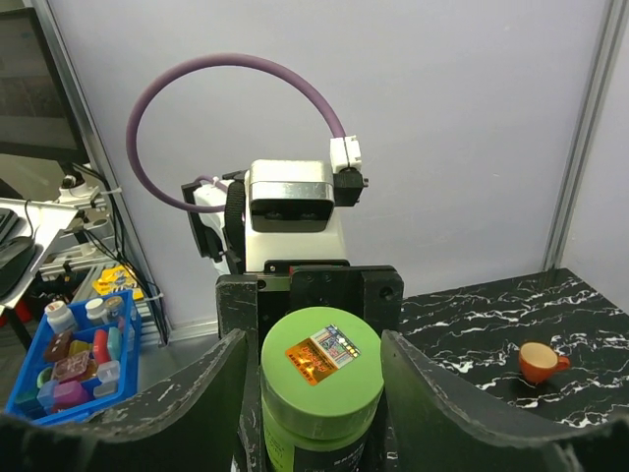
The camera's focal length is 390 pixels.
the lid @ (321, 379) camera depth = 13.7 centimeters
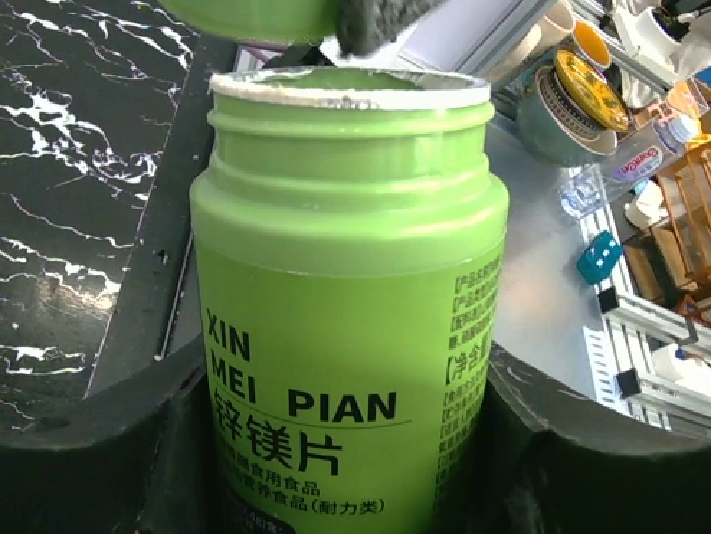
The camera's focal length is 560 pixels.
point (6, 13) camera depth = 45.5 centimeters
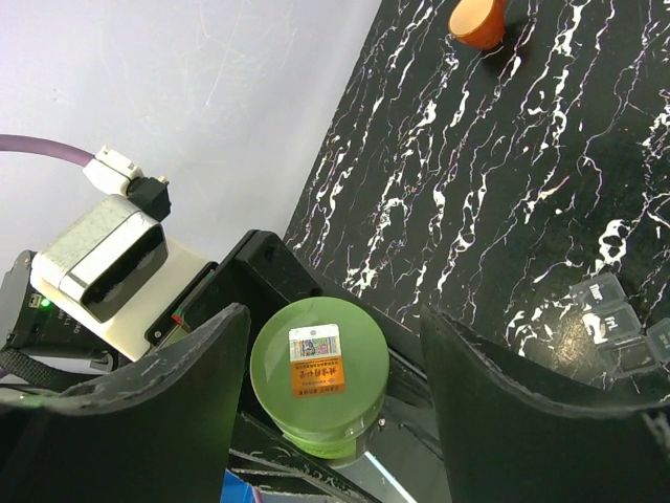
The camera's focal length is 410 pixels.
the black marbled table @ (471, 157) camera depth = 52.6 centimeters
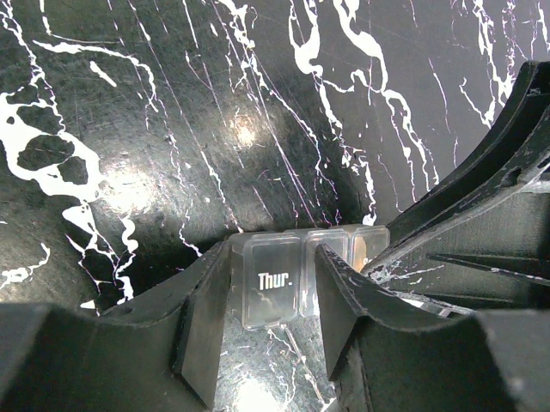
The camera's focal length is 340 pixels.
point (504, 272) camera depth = 13.5 centimeters
